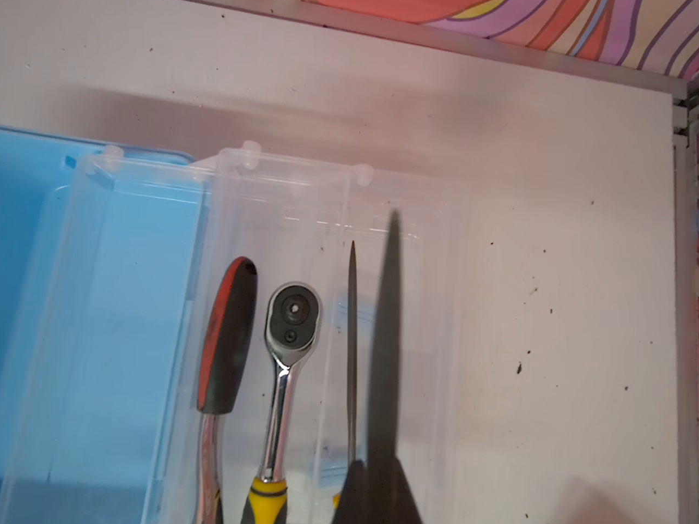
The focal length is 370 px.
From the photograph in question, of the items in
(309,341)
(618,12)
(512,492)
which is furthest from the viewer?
(618,12)

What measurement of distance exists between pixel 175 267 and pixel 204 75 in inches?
6.27

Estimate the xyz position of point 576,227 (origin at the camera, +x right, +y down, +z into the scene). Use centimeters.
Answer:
(20.3, -2.8, 31.7)

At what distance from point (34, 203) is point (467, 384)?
0.356m

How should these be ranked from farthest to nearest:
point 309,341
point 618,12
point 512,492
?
point 618,12 → point 512,492 → point 309,341

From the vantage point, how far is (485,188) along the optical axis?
320 mm

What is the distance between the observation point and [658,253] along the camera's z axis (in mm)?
314

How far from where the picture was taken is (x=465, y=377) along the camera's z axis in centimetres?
29.2

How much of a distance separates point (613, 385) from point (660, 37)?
0.308 meters

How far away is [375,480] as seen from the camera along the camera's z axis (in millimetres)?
89

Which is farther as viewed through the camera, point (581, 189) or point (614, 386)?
point (581, 189)

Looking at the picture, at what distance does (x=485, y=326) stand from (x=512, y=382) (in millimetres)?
48

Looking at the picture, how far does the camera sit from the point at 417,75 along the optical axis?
13.25 inches

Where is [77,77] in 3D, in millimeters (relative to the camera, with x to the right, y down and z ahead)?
(-228, -146, 325)

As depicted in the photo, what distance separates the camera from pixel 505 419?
287 mm

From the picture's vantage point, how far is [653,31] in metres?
0.329

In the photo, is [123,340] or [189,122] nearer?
[123,340]

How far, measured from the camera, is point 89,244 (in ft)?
0.980

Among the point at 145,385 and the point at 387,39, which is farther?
the point at 387,39

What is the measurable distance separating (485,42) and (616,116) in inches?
5.61

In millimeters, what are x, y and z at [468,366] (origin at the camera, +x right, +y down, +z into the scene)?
(98, 81, 293)

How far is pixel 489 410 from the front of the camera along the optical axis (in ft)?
0.943

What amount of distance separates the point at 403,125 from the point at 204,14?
0.658 ft
